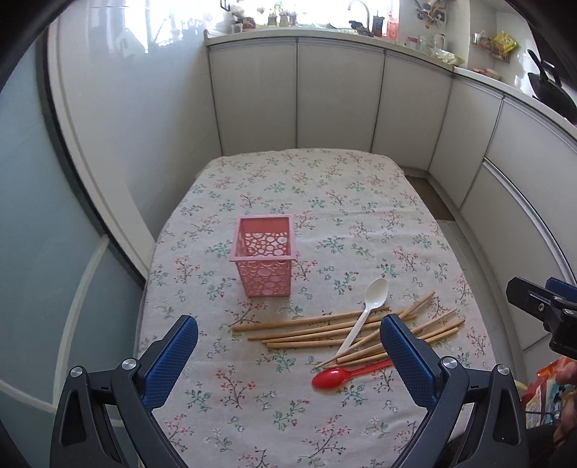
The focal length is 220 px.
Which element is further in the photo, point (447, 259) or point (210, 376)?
point (447, 259)

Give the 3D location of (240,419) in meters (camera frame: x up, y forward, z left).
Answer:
(-0.213, 0.220, 0.063)

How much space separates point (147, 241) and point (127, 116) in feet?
1.096

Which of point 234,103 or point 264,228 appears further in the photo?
point 234,103

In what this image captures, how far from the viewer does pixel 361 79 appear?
76.3 centimetres

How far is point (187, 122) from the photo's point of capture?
0.673 m

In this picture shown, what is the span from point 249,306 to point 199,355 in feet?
0.347

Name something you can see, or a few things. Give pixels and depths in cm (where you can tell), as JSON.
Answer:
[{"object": "red plastic spoon", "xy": [346, 374], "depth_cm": 25.5}, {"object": "table", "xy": [325, 187], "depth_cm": 52.9}, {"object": "glass partition", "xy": [32, 216]}, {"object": "white plastic spoon", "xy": [366, 310], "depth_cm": 31.1}, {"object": "pink perforated utensil holder", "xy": [265, 257], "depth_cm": 25.7}]

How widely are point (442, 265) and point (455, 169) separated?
2.798ft

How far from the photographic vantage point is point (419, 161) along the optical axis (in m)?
1.077

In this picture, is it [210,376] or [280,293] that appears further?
[280,293]

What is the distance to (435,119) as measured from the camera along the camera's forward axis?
2.792 feet

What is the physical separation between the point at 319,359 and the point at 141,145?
0.632m

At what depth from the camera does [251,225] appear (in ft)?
1.021

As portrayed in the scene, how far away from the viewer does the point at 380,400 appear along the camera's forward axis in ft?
0.767

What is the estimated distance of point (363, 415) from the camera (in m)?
0.223

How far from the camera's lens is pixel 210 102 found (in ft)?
2.756

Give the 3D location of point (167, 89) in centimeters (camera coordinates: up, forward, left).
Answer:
(51.9, 48.1, 38.7)
